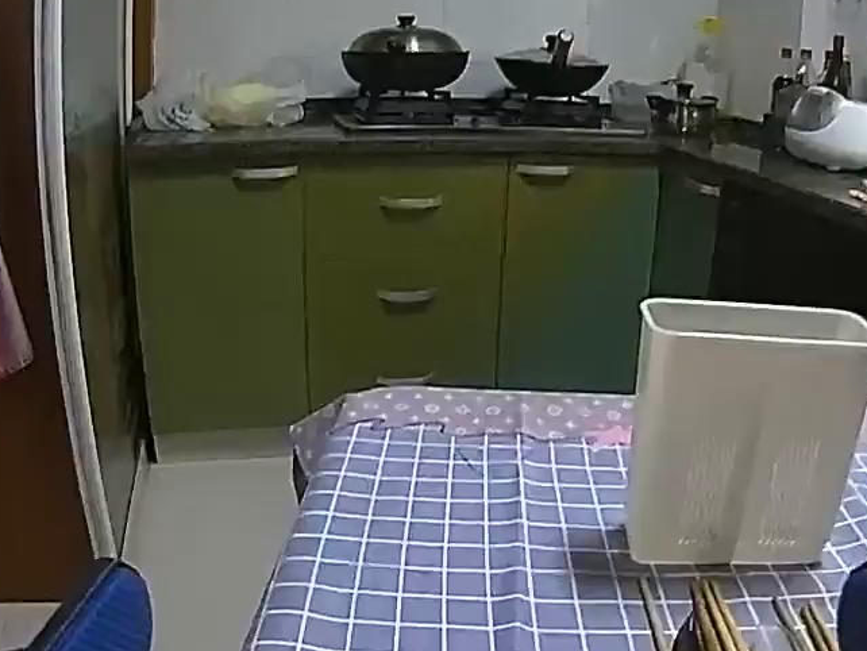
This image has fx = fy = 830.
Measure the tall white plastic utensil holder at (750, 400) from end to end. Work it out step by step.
Physical size ~ 16.7 cm
Opposite edges: (745, 562), (764, 305)
Size in pixels = sqrt((764 - 745)**2 + (562 - 305)**2) = 258 px
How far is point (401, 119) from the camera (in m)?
1.98
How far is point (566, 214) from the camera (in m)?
2.01
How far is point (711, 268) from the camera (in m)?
1.84
